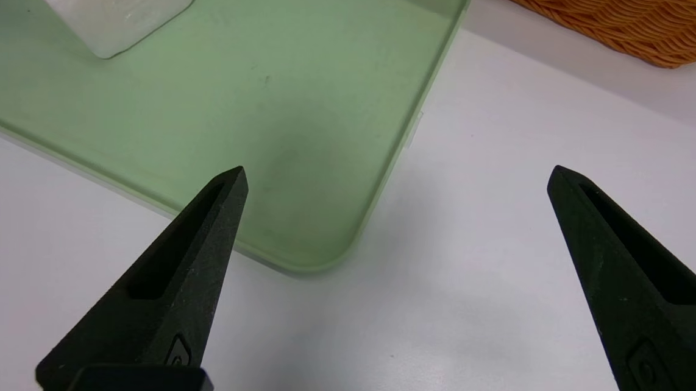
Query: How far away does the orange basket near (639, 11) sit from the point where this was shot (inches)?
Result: 10.0 inches
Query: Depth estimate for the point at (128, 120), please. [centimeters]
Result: 27.1 centimeters
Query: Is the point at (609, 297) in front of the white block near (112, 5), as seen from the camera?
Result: Yes
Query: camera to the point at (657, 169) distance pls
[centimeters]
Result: 27.1 centimeters
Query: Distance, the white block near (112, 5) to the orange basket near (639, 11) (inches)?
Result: 13.5 inches
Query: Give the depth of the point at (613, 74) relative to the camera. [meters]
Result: 0.295 meters
